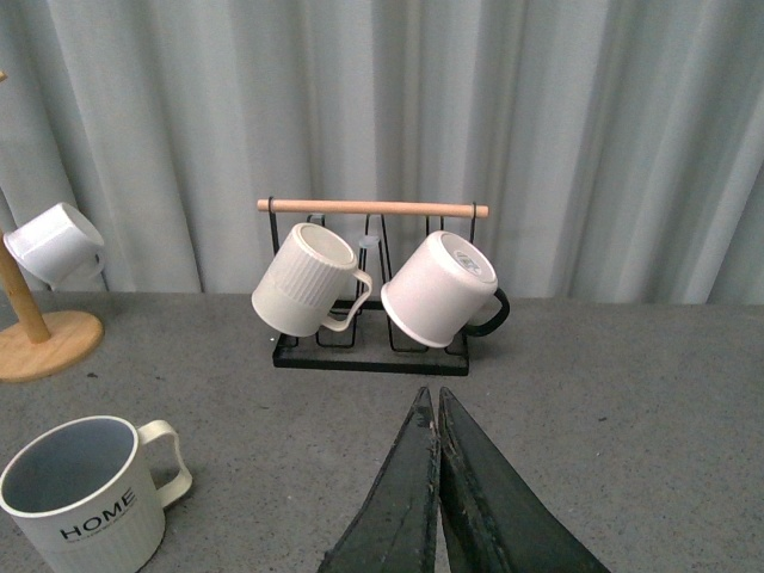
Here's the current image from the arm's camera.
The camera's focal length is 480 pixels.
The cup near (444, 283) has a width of 0.113 m.
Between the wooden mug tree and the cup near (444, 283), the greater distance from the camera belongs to the wooden mug tree.
